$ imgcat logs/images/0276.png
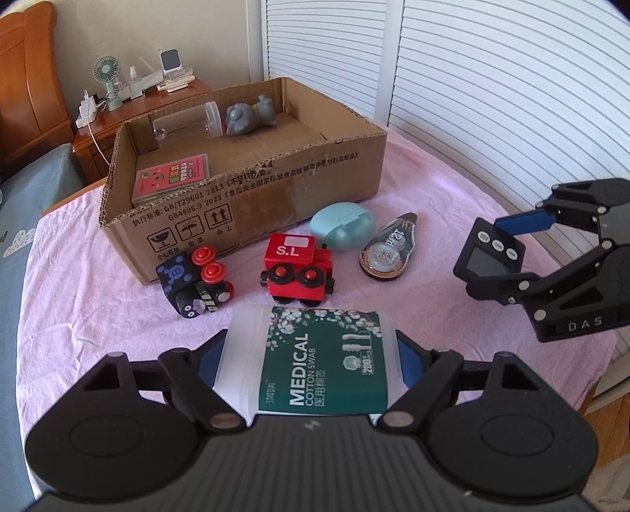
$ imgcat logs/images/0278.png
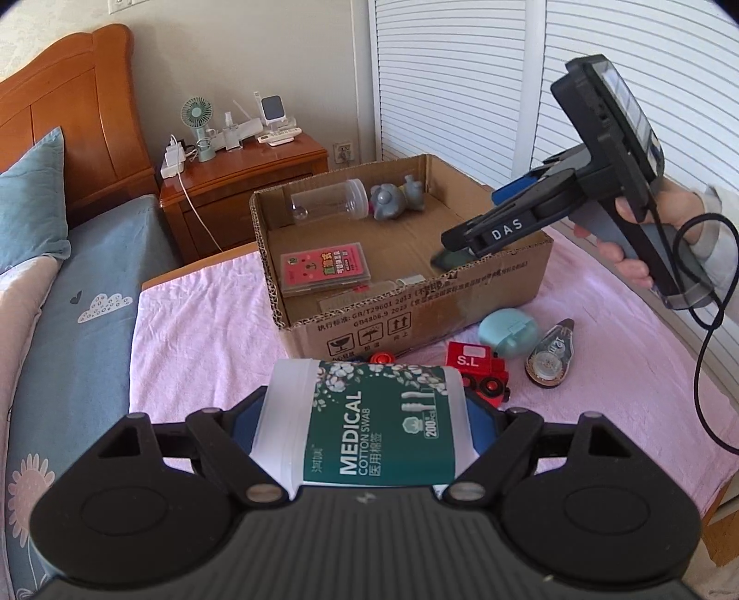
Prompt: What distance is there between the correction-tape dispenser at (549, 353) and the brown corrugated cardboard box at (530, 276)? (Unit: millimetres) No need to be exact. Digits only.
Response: 74

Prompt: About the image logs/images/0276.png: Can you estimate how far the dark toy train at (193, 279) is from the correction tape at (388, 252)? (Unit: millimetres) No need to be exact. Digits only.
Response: 156

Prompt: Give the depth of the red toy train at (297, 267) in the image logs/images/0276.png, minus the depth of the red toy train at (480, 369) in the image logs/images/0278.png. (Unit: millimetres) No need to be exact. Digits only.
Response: -38

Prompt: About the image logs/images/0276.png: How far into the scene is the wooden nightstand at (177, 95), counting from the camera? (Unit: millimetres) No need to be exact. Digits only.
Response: 755

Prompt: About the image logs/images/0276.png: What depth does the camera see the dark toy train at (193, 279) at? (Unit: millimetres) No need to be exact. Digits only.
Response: 200

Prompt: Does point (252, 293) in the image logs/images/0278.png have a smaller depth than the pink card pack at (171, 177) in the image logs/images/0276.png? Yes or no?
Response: no

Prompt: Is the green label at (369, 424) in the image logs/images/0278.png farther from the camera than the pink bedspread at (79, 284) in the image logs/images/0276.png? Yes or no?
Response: no

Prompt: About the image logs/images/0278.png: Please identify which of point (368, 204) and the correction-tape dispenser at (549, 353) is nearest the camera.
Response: correction-tape dispenser at (549, 353)

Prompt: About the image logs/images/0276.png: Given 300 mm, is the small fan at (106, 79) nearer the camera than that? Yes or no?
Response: no

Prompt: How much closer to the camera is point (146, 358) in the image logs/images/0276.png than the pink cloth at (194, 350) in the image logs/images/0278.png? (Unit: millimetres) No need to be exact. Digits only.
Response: 126

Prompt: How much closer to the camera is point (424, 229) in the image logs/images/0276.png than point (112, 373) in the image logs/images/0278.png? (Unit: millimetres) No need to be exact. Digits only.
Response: 127

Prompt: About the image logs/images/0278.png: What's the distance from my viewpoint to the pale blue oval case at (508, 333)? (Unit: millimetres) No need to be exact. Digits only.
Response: 279

